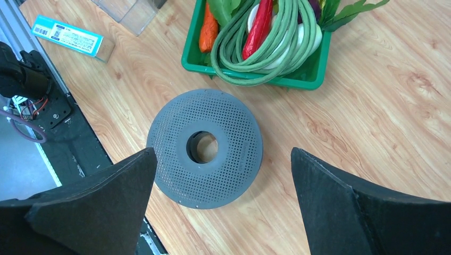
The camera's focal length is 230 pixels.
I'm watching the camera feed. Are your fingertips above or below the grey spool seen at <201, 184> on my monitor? above
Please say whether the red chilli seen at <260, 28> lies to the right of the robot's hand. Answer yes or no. yes
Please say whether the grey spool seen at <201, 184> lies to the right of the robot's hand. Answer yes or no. no
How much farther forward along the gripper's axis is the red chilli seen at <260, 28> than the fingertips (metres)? 0.289 m
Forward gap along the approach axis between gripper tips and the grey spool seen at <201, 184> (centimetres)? 8.3 cm
